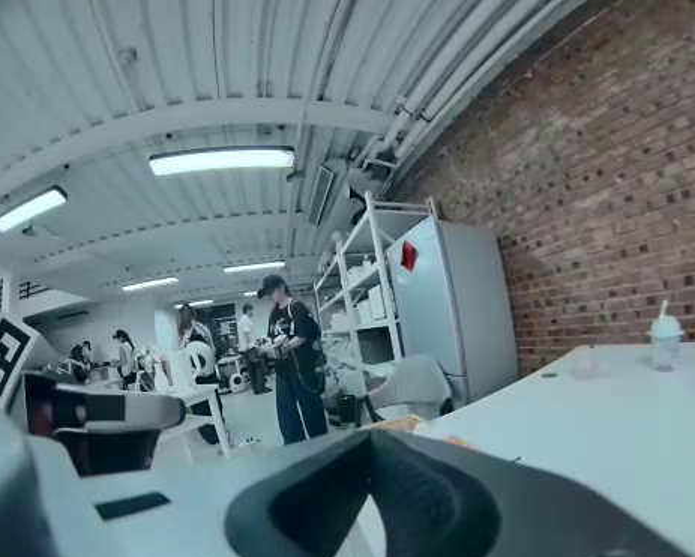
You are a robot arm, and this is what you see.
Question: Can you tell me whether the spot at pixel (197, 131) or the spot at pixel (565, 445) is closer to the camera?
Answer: the spot at pixel (565, 445)

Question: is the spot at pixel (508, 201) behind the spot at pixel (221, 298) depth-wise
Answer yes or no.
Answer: no

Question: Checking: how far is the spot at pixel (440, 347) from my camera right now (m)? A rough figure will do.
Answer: approximately 1.1 meters

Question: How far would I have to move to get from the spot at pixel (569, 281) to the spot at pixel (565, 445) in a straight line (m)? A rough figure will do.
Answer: approximately 1.1 meters

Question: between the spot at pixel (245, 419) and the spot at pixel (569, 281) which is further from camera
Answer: the spot at pixel (245, 419)

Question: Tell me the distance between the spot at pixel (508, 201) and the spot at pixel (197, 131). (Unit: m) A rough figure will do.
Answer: approximately 2.6 meters

